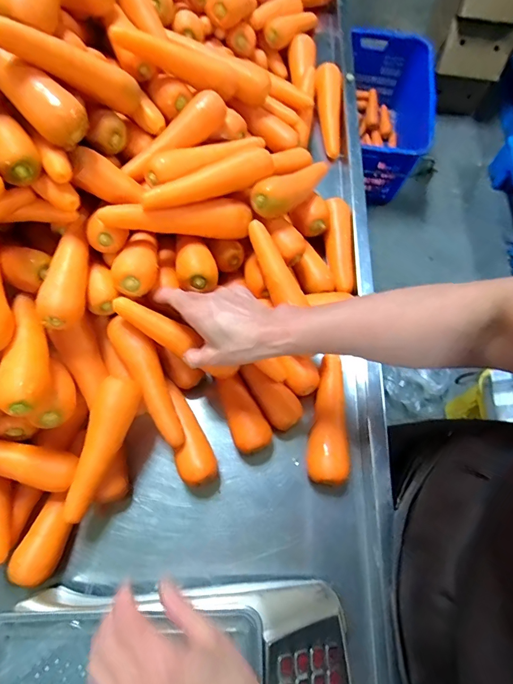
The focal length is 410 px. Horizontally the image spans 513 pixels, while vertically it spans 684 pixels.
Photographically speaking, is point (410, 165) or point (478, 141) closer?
point (410, 165)

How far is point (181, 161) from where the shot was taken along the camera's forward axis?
1.604ft

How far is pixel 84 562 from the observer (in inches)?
18.94

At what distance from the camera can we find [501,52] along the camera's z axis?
1567mm

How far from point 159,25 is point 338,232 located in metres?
0.371

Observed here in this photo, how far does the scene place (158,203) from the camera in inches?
17.96

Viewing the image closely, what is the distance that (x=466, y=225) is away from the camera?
1.660 metres

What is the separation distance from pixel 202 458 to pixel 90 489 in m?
0.125

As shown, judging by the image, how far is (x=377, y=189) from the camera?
1.557m

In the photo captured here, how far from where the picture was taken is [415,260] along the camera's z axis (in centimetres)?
163.4

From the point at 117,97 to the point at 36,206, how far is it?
0.158 meters

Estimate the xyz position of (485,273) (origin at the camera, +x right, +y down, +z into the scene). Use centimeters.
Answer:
(94.0, -28.0, 166.5)

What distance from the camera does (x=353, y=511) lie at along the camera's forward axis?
499 mm

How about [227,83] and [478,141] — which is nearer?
[227,83]

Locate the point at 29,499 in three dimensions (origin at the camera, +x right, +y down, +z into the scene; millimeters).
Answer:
(-262, 183, 468)

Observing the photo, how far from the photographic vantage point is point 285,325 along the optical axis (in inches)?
15.85

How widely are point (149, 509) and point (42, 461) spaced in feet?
0.456

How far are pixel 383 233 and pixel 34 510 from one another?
1.493m

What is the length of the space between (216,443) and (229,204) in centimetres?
30.3

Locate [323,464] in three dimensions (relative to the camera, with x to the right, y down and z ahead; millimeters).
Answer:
(80, 146, 484)

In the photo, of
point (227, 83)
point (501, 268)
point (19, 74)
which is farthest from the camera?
point (501, 268)

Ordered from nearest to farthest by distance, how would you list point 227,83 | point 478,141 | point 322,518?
point 322,518 → point 227,83 → point 478,141
